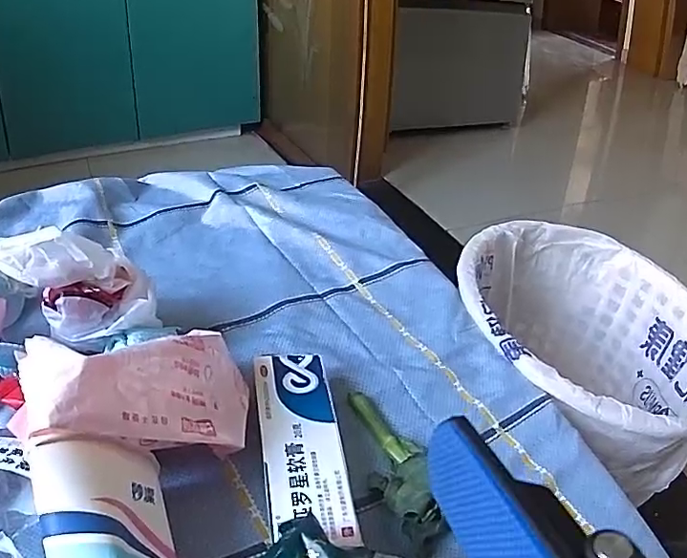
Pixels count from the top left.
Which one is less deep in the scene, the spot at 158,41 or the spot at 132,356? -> The spot at 132,356
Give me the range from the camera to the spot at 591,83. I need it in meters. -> 3.2 m
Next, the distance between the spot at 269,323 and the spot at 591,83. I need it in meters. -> 3.4 m
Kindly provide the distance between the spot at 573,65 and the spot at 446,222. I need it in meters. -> 2.7 m
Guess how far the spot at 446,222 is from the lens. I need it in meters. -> 1.6 m
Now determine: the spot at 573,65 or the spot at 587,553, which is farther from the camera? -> The spot at 573,65
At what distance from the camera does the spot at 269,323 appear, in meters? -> 0.4 m
